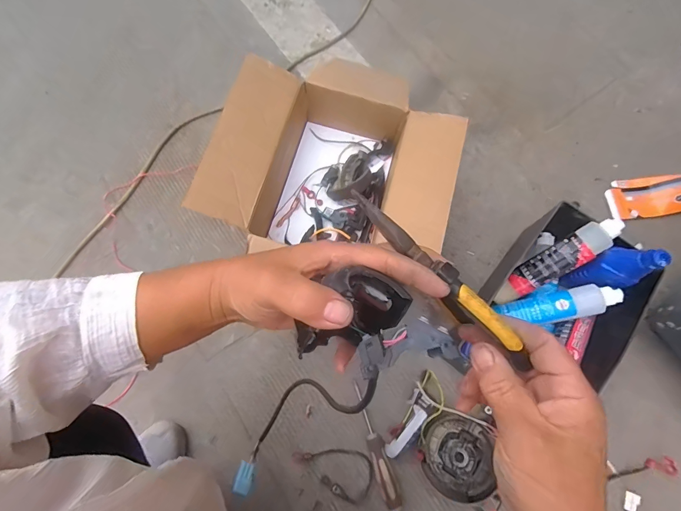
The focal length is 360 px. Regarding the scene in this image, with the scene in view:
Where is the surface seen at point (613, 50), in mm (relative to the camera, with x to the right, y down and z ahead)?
(674, -507, 879)

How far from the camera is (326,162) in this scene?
0.741 metres

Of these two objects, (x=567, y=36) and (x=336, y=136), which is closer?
(x=336, y=136)

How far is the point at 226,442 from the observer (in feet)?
2.012

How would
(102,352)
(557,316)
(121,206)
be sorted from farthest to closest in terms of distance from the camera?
(121,206) > (557,316) > (102,352)

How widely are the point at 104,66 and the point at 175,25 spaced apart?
0.661 ft

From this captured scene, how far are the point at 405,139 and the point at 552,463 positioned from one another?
1.819 ft

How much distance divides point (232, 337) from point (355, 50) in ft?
2.337

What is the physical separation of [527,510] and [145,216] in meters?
0.764

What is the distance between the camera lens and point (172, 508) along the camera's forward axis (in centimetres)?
26.1

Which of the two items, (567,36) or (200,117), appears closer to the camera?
(200,117)

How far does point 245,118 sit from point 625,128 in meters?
0.833

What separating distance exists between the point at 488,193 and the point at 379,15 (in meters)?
0.546

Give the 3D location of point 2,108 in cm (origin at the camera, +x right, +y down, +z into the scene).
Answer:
(-79.6, -34.5, 83.7)

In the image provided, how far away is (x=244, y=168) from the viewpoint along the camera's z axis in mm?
585

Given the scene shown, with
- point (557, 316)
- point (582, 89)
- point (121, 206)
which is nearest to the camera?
point (557, 316)

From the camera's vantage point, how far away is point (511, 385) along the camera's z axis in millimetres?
216

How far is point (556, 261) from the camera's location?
60.3cm

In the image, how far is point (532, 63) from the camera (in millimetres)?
874

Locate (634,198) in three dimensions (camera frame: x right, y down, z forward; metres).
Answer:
(0.622, -0.121, 0.751)

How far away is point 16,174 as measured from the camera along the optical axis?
752 mm

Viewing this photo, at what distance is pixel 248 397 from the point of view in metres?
0.629

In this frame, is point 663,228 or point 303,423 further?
point 663,228
